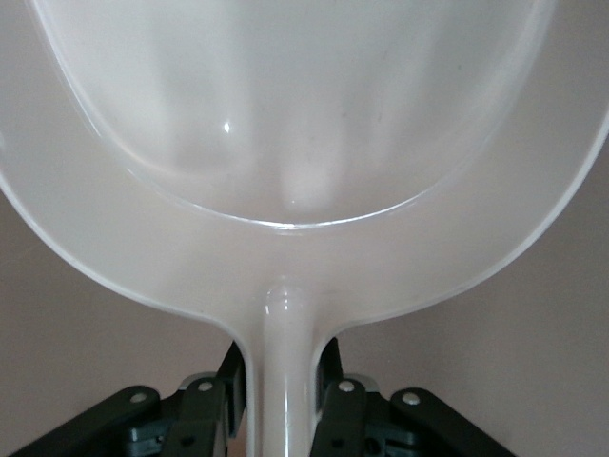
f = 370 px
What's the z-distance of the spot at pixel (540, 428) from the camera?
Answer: It's roughly 27.6 centimeters from the lens.
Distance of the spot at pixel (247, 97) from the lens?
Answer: That's 16.8 centimeters.
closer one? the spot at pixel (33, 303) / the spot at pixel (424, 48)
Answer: That's the spot at pixel (424, 48).
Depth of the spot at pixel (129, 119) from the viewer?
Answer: Its depth is about 16.8 centimeters.
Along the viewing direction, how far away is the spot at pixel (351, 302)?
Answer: The depth is 14.9 centimeters.
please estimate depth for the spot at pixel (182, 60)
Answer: The depth is 16.2 centimeters.
